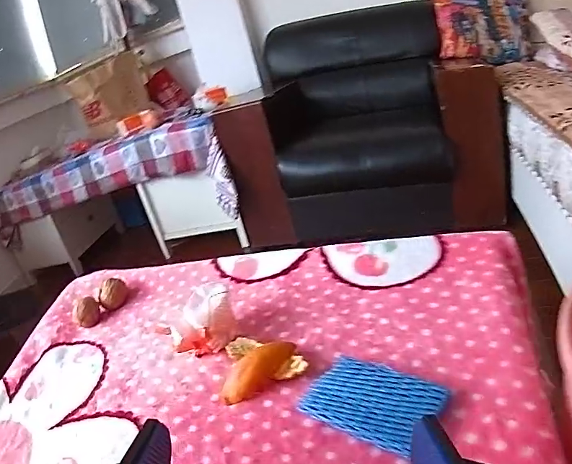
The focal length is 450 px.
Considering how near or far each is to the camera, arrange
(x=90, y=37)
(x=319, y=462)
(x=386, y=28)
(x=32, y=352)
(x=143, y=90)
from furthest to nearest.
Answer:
(x=90, y=37) → (x=143, y=90) → (x=386, y=28) → (x=32, y=352) → (x=319, y=462)

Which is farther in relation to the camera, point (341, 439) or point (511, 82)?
point (511, 82)

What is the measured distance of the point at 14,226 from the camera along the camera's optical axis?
1.851 meters

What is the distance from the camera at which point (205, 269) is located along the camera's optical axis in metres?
0.478

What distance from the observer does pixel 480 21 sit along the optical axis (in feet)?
4.701

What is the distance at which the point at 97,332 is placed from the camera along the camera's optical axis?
437 millimetres

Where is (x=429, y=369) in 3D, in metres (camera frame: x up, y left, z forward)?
(-0.092, -0.099, 0.282)

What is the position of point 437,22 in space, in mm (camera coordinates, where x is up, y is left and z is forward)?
(839, -570, 1528)

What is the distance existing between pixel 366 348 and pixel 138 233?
6.690 ft

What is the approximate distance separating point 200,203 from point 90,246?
2.993ft

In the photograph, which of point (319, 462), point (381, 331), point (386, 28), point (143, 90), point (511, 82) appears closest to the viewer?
point (319, 462)

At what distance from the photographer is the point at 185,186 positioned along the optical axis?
1.615 metres

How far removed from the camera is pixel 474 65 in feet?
3.789

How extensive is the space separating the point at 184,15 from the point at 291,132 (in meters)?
0.886

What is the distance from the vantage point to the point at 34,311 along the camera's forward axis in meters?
0.210

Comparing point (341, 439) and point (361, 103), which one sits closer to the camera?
point (341, 439)

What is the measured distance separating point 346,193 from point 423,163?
0.867 feet

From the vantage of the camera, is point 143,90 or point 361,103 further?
point 143,90

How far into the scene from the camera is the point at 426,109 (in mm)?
1532

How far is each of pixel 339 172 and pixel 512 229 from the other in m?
0.591

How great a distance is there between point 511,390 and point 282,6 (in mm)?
1974

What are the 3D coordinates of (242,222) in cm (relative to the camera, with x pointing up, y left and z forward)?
(3.7, 15.6, 161.4)

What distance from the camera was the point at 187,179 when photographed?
1591mm
